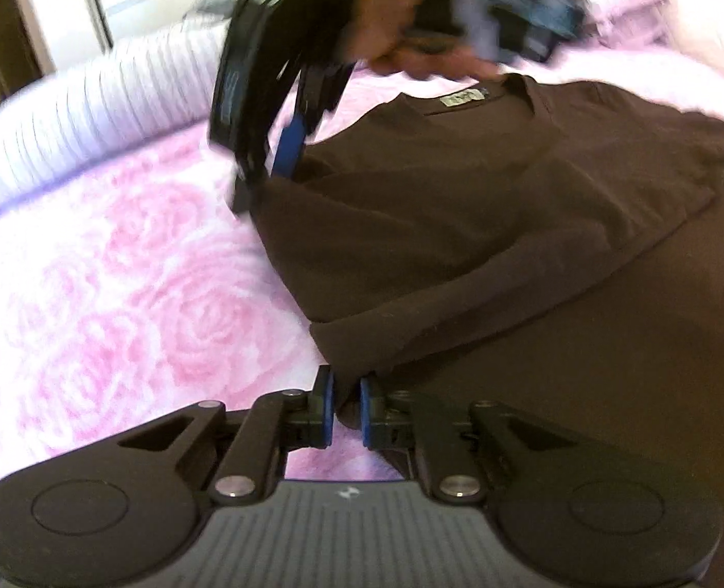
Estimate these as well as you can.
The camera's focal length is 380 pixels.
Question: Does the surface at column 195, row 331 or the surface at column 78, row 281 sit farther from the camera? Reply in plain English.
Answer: The surface at column 78, row 281 is more distant.

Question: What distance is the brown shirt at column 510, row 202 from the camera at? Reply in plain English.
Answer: 9.4 inches, roughly.

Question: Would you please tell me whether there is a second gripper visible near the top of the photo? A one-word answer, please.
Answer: Yes

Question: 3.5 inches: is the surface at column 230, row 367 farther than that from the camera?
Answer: yes

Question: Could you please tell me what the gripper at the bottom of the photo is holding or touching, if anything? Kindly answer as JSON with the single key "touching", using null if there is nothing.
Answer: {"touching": "brown shirt"}

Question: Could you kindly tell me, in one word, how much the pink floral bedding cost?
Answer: Unknown

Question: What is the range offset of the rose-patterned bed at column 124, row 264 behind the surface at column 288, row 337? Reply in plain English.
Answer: The rose-patterned bed at column 124, row 264 sits 2.2 inches further back.

